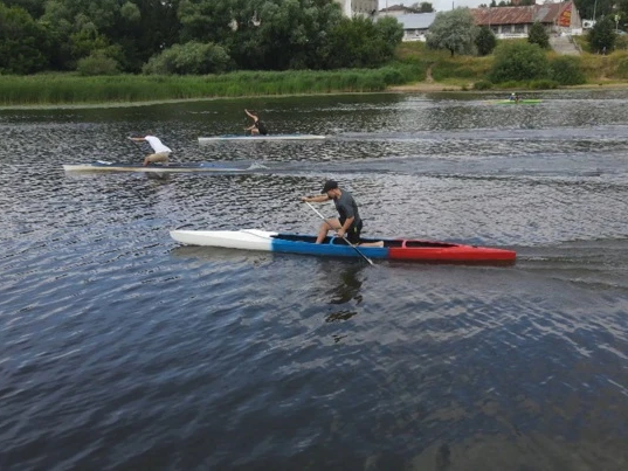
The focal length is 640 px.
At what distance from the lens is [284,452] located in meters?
9.05

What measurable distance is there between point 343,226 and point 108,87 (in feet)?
183

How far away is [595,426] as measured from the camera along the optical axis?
30.6 ft

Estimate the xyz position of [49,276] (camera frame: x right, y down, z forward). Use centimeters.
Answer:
(-665, 103, 1627)

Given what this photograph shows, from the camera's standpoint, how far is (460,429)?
369 inches

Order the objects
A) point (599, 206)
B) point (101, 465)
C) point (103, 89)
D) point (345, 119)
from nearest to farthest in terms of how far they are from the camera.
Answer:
point (101, 465) < point (599, 206) < point (345, 119) < point (103, 89)

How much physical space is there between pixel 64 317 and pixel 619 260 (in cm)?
1324

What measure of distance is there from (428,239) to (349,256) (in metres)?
2.94

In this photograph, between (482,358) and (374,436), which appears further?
(482,358)

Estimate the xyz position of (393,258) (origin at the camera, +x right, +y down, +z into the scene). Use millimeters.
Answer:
(2096, 615, 16816)

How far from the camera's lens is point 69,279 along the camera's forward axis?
1601 cm

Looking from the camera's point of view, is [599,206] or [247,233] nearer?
[247,233]

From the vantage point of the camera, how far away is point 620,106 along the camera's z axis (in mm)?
56882

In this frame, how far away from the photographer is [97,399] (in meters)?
10.6

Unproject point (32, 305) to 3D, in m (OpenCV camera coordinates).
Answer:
(-6.29, 1.57, 14.44)

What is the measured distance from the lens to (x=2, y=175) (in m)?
30.2

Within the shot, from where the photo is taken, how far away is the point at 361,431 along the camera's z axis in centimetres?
942

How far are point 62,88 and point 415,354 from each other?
6237cm

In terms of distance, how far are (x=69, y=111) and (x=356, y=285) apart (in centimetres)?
5312

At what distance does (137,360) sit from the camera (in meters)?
11.8

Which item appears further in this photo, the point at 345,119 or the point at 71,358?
the point at 345,119

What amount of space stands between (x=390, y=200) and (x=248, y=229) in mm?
7318

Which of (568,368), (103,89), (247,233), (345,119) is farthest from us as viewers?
(103,89)
